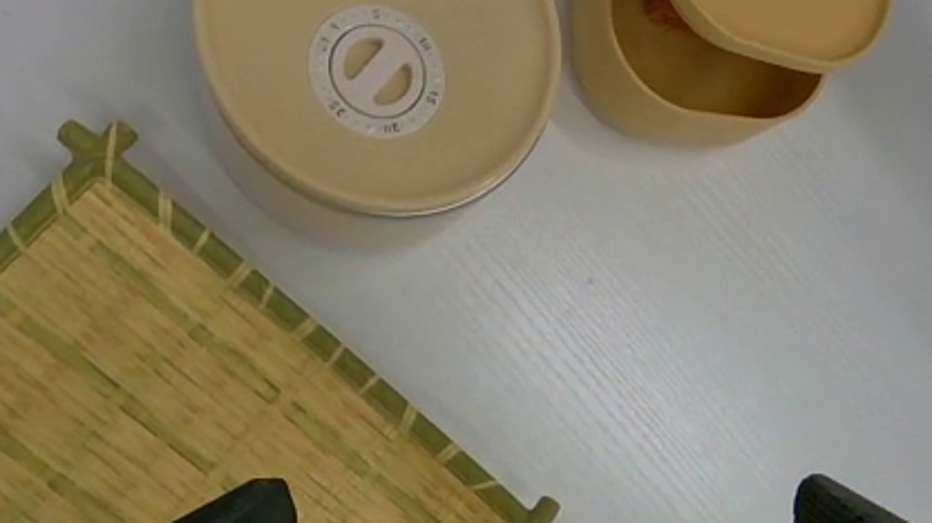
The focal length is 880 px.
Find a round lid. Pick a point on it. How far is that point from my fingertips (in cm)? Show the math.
Where the fingertips would meet: pixel (535, 500), depth ~ 14.9 cm
Round lid: pixel (376, 23), depth ~ 27.5 cm
Forward = object depth - fingertip depth = 27.5 - 14.9 = 12.6 cm
Right of the fingertips ~ -4.9 cm
Down from the fingertips ~ -13.5 cm
Straight-line distance = sqrt(forward**2 + right**2 + down**2) = sqrt(12.6**2 + (-4.9)**2 + (-13.5)**2) = 19.1 cm
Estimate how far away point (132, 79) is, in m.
0.312
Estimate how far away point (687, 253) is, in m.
0.380
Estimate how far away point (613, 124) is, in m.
0.372
